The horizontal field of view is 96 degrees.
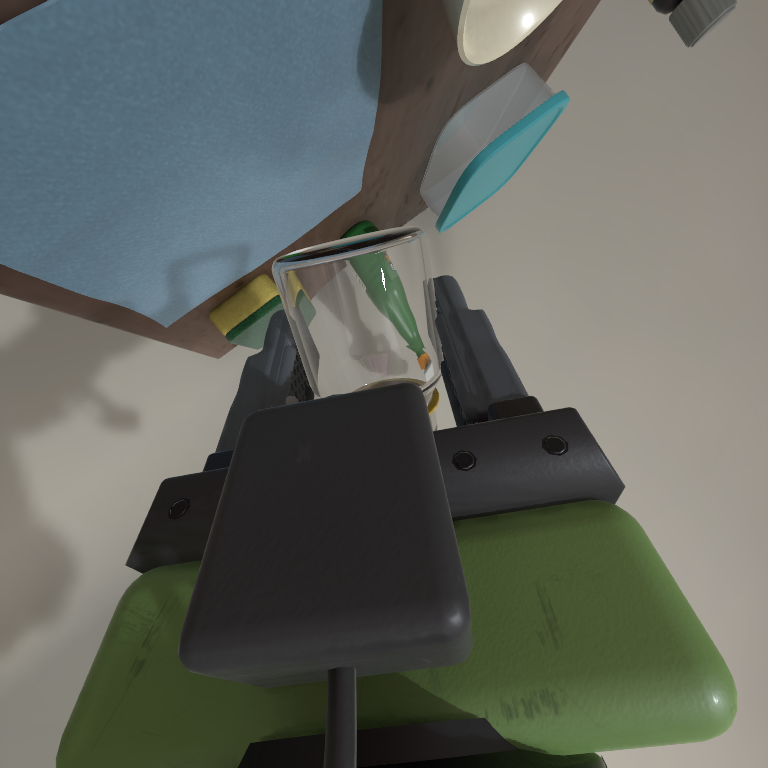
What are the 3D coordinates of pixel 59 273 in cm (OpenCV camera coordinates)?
(-15.4, -5.3, 16.4)

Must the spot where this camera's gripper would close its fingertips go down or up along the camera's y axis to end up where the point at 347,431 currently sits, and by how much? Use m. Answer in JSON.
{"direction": "down", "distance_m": 0.036}

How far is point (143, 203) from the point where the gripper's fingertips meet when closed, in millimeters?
120

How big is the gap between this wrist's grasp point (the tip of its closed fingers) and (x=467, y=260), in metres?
0.458

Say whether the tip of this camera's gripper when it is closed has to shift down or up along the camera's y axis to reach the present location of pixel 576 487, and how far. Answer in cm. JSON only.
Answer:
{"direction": "down", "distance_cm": 4.7}

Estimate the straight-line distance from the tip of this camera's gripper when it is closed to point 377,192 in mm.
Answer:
232

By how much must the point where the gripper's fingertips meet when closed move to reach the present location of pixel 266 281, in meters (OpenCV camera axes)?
(-0.098, -0.063, 0.154)

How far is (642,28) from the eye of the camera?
24.20 inches

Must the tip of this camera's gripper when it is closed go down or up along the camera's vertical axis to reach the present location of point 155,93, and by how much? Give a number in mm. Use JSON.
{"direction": "up", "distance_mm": 77}

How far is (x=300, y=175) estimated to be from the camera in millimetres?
224

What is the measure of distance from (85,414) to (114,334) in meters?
0.116

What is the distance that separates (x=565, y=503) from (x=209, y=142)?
19.8 cm

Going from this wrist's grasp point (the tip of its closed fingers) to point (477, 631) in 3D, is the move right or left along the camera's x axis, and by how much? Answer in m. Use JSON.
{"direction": "right", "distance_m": 0.021}

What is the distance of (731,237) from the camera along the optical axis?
627 millimetres

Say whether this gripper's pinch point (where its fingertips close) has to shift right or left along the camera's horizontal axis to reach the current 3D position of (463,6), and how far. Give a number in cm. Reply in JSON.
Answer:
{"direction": "right", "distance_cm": 3.8}

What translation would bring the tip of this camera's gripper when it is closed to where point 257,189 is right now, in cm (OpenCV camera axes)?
(-6.9, -8.8, 5.2)

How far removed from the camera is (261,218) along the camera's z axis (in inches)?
9.34

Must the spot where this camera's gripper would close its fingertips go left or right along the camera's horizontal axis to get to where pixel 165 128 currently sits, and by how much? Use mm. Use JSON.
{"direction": "left", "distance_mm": 81}

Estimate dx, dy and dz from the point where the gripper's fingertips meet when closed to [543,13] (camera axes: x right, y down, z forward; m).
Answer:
(0.088, -0.160, 0.020)

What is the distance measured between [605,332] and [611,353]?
0.037 metres
